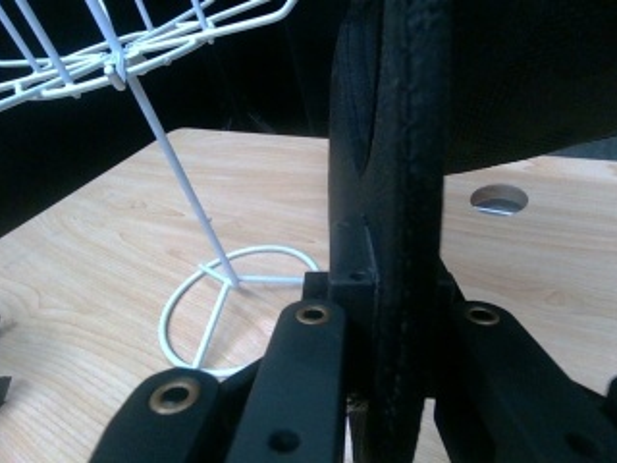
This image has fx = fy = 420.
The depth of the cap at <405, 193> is 0.05 m.
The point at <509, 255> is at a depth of 0.32 m.
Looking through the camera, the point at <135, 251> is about 0.45 m away.
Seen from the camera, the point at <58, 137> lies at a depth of 0.91 m.
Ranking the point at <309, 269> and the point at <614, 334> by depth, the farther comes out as the point at <309, 269>.
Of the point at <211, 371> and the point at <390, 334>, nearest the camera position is the point at <390, 334>.
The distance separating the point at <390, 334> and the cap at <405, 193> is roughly 0.02 m.
